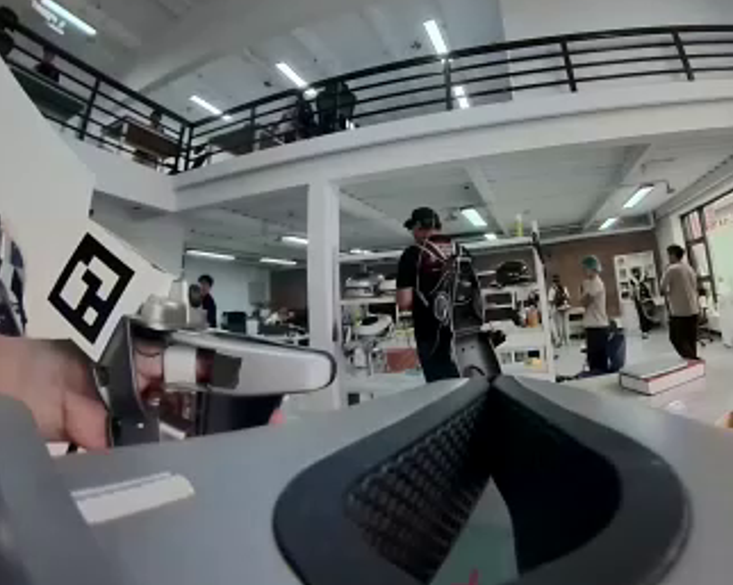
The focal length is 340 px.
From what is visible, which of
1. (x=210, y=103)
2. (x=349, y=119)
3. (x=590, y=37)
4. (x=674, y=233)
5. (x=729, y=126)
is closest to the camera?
(x=729, y=126)

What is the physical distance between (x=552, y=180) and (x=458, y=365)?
3382 millimetres

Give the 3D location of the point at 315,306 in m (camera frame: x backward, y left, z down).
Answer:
(-3.605, 0.505, 0.137)

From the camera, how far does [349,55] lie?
19.696 ft

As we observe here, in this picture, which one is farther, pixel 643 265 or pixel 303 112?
pixel 643 265

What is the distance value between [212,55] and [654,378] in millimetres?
6644

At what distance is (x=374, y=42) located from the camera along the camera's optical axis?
18.168ft

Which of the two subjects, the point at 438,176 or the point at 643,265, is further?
the point at 643,265

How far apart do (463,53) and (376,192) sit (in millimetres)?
2253

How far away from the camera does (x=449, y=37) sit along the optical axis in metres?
5.071

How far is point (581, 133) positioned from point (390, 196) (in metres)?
2.989

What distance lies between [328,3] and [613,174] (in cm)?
472.2

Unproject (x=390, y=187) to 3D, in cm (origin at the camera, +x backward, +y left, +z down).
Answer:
(-455.1, -27.9, -139.7)

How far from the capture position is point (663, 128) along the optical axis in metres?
1.944

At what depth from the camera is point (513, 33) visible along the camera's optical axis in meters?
2.909

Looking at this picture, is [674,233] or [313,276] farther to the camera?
[674,233]

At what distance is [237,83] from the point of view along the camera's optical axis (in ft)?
23.096

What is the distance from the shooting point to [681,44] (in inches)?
72.95

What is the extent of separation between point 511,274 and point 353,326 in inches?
67.03

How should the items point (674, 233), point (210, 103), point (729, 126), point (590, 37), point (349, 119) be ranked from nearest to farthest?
point (729, 126) < point (590, 37) < point (349, 119) < point (674, 233) < point (210, 103)

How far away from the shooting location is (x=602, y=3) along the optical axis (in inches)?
91.82

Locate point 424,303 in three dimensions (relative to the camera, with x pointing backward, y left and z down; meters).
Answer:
(-2.213, -0.361, 0.078)

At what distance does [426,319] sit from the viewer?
2.226 meters
